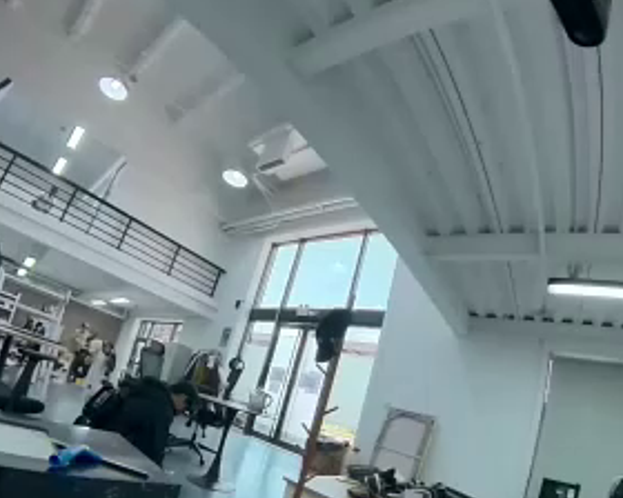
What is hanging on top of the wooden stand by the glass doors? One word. Hat
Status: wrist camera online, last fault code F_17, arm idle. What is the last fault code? F_17
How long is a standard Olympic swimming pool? 50 metres
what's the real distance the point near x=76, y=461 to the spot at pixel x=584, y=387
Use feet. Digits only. 15.6
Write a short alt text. A tilted view of a bright, high-ceilinged workshop with a mezzanine, tall windows and a person in dark clothes bending over.
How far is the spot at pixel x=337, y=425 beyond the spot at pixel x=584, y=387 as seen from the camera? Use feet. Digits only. 5.3
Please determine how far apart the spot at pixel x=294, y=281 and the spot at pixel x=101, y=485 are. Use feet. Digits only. 20.6
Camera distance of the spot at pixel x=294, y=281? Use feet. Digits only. 22.4
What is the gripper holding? The gripper isn't visibly holding anything.
